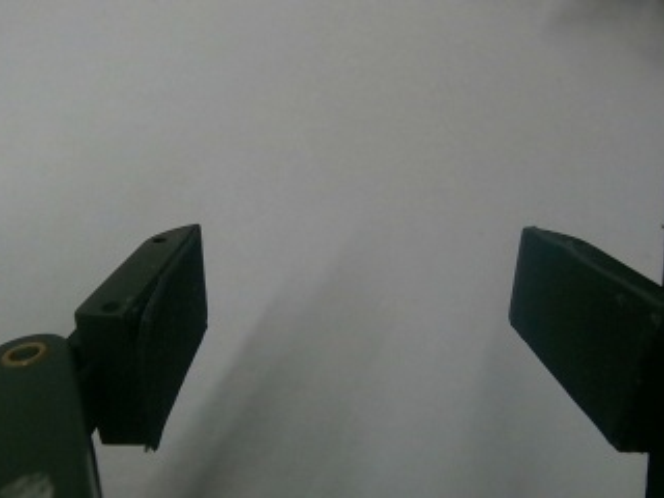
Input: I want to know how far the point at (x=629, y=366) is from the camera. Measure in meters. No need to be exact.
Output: 0.07 m
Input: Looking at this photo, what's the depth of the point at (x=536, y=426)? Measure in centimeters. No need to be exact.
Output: 14 cm
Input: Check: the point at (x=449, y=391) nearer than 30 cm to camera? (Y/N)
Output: Y
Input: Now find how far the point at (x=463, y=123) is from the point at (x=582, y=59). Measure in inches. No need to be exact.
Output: 4 in
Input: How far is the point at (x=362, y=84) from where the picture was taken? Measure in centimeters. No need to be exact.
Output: 21 cm
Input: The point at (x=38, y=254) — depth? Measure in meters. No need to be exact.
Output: 0.14 m
